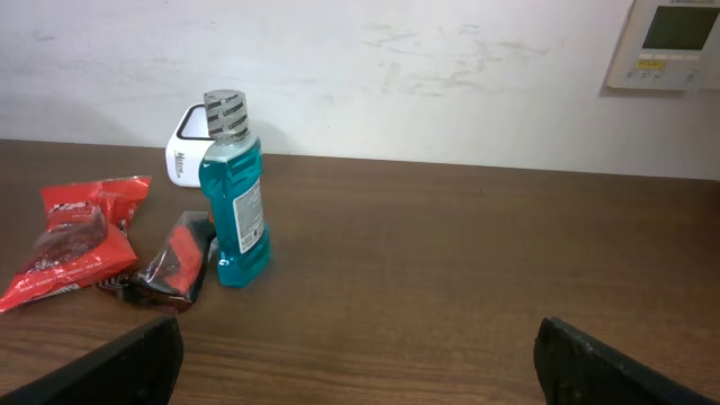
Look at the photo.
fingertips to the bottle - 0.224 meters.
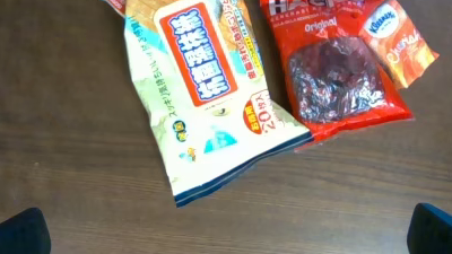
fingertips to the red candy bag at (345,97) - 0.255 meters.
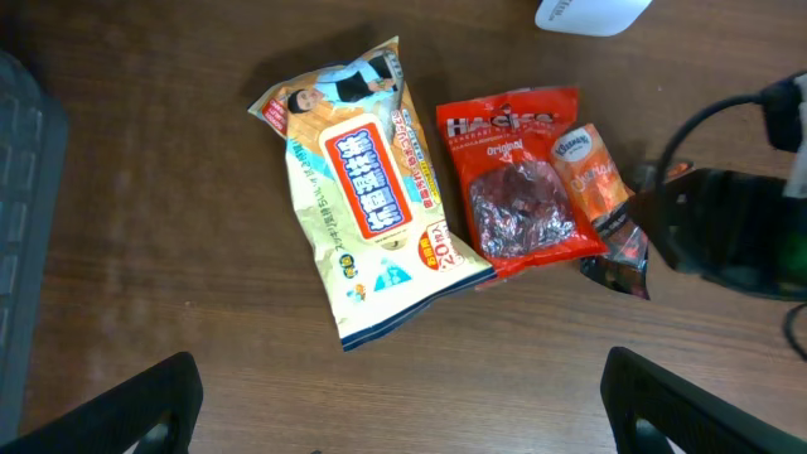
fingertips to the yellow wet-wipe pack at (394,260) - 0.233 meters.
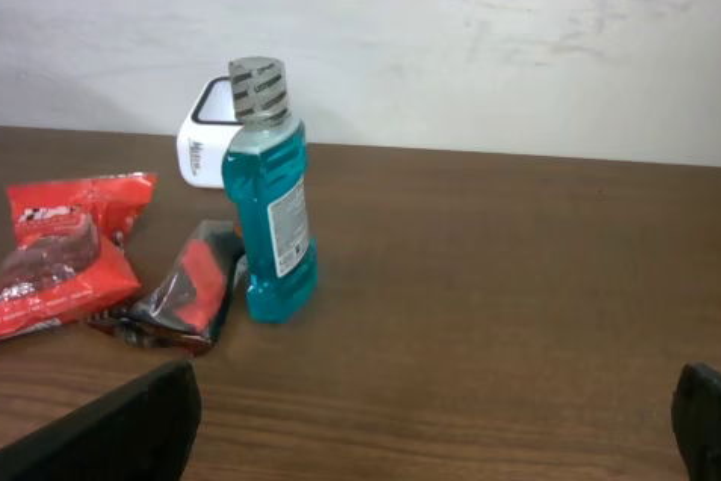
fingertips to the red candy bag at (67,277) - 0.335 meters.
